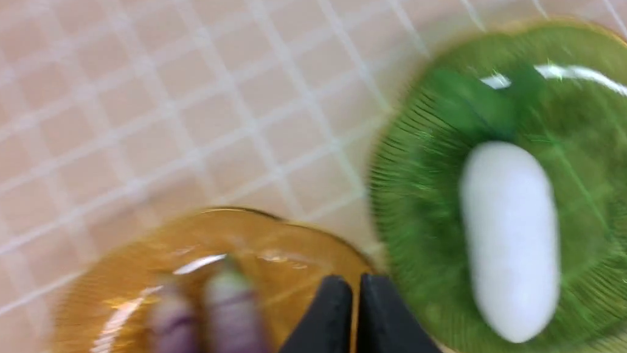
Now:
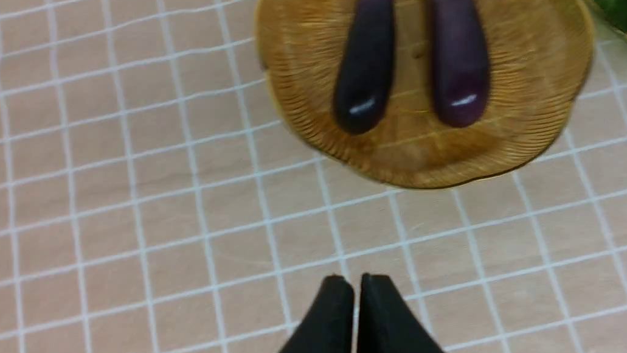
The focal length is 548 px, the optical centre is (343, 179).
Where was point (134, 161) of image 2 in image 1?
out of view
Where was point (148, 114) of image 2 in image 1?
out of view
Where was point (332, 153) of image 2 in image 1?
out of view
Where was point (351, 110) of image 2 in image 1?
out of view
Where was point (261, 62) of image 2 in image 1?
out of view
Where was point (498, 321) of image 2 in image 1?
out of view
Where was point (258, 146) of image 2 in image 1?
out of view
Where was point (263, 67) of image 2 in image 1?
out of view
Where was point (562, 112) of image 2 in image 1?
out of view
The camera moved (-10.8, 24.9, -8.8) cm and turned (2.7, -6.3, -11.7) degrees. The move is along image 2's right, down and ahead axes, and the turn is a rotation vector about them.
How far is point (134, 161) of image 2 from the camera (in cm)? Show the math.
In image 1: out of view, so can't triangulate
Depth ≈ 43.0 cm
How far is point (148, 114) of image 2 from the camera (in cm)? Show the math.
In image 1: out of view, so can't triangulate
Depth ≈ 43.9 cm
